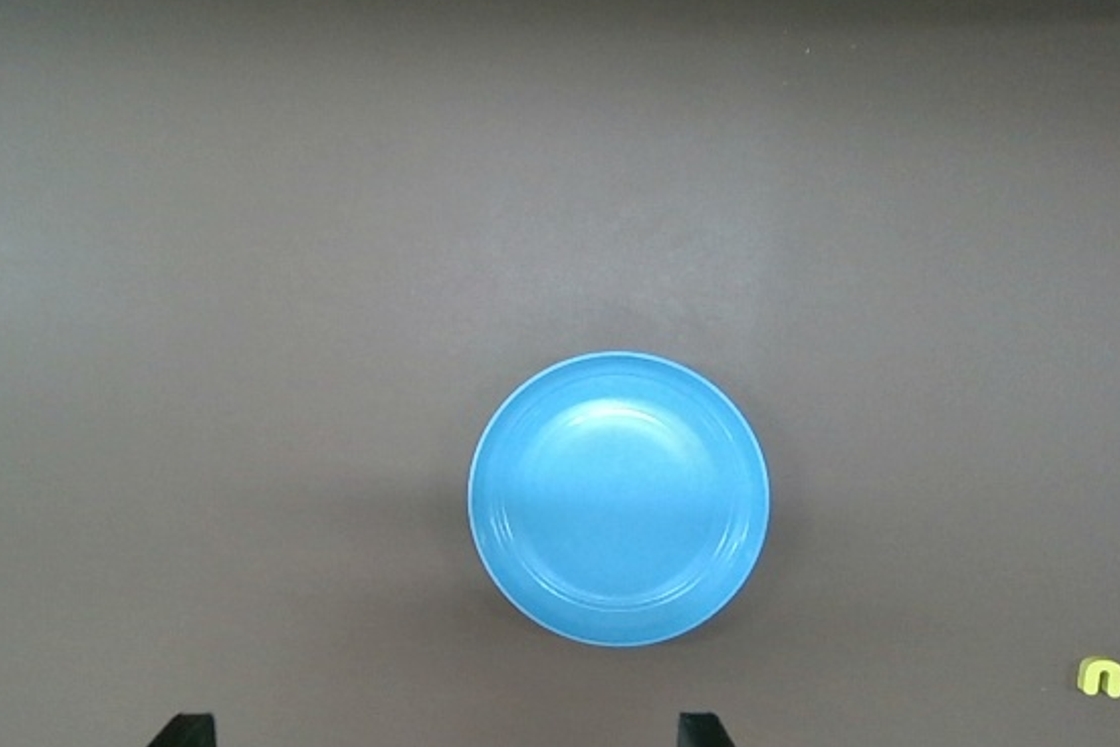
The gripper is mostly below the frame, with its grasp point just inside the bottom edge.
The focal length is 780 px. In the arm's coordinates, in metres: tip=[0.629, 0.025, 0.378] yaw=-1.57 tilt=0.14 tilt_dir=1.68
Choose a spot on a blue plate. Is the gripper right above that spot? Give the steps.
Blue plate: at (618, 497)
Going straight down, the gripper lands at: (559, 467)
Error right in the image ≈ 0.040 m
Error up in the image ≈ -0.021 m
Image right, in the arm's axes = (cos(yaw), sin(yaw)) = (cos(-1.57), sin(-1.57)) = (0.001, -1.000)
Image up, in the arm's axes = (-sin(yaw), cos(yaw)) = (1.000, 0.001)
Move = error right × image right + error up × image up = 0.040 × (0.001, -1.000) + (-0.021) × (1.000, 0.001) = (-0.021, -0.040) m
Goal = tip + move = (0.629, 0.025) + (-0.021, -0.040) = (0.608, -0.015) m
Distance to move = √((-0.021)² + (-0.040)²) = 0.045 m
Lined up (within 0.02 m)? 0.045 ≥ 0.02, so no
